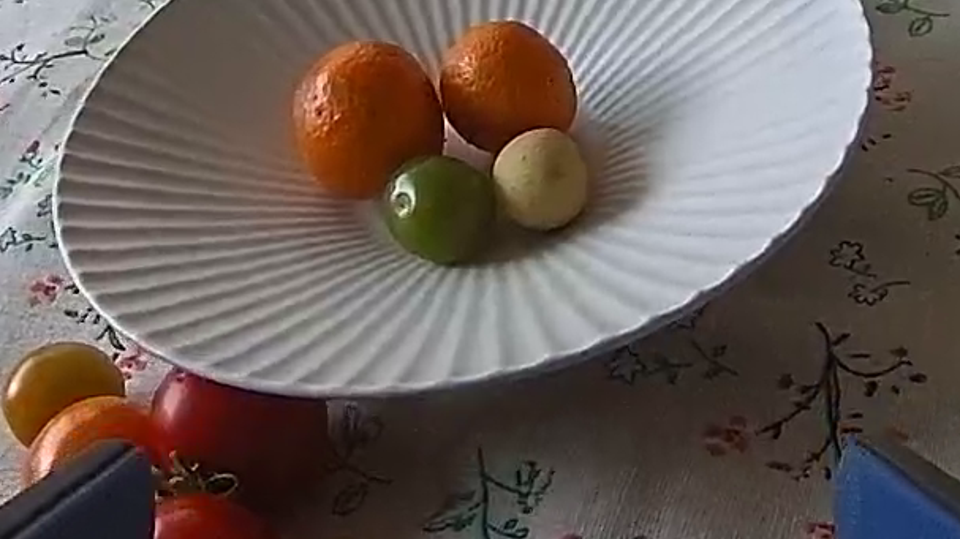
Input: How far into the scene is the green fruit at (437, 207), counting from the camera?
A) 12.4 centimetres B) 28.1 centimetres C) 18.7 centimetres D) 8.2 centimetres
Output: B) 28.1 centimetres
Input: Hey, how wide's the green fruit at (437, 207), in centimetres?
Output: 2.7 centimetres
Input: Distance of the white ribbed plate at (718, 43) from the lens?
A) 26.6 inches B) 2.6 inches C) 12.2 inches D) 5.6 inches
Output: C) 12.2 inches
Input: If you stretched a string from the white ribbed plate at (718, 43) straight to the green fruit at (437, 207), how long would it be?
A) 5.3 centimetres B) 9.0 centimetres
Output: B) 9.0 centimetres
